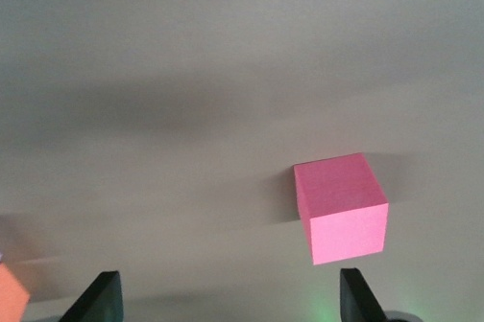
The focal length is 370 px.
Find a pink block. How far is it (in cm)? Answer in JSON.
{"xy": [343, 204], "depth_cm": 27.6}
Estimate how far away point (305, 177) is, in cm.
30.3
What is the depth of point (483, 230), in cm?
40.4
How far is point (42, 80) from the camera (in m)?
0.242
